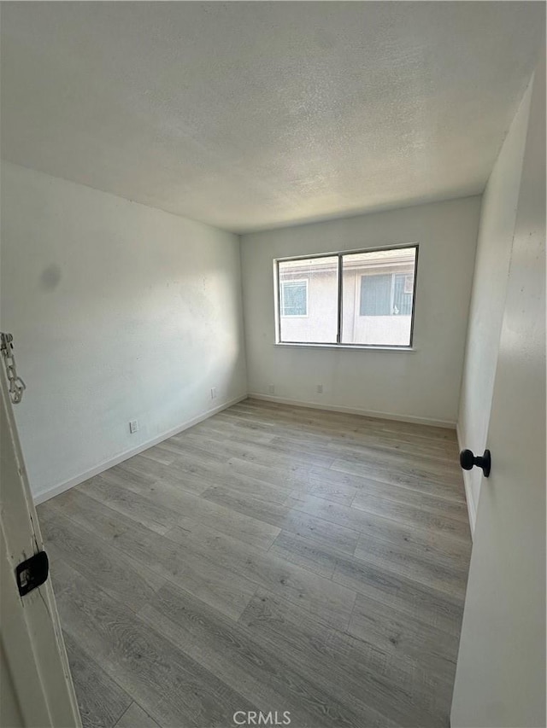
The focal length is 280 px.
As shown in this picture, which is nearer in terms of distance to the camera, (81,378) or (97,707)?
(97,707)

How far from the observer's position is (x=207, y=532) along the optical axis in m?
1.88

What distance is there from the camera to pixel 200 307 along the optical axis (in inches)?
141

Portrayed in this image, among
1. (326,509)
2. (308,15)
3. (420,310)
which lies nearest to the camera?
(308,15)

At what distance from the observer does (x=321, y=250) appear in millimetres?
3625

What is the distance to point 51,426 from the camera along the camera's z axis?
227cm

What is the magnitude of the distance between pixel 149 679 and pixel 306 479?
5.02 feet

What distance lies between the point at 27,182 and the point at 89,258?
59 cm

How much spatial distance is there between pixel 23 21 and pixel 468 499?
332cm

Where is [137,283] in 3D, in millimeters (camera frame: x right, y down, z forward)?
(-1352, -797, 2814)

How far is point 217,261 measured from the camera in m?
3.77

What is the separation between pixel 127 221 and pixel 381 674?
3.52m

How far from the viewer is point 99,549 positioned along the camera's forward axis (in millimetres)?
1777

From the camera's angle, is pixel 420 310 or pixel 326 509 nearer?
pixel 326 509

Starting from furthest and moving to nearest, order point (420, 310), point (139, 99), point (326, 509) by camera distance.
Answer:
point (420, 310) > point (326, 509) > point (139, 99)

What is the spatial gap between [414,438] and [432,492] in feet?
3.10

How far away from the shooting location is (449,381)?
3225 mm

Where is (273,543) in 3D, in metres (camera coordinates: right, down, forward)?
(0.00, 1.13, 1.78)

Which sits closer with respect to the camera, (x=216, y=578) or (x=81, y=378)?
(x=216, y=578)

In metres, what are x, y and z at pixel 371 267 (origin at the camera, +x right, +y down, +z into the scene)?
(1.19, -1.18, 3.46)

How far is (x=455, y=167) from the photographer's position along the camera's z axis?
2.17 metres

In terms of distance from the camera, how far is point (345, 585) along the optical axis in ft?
4.94

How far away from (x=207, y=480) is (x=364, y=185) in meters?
2.89
